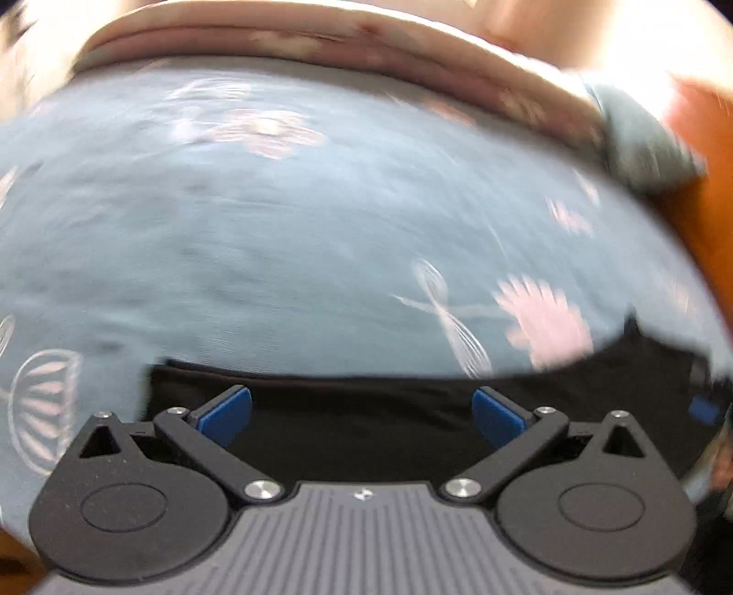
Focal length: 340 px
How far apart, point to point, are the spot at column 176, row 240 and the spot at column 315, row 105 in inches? ~16.5 in
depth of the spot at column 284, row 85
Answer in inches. ~23.2 in
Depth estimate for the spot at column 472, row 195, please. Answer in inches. ~18.7 in
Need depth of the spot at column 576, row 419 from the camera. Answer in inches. ~10.6 in
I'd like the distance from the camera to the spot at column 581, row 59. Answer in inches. ~53.1 in
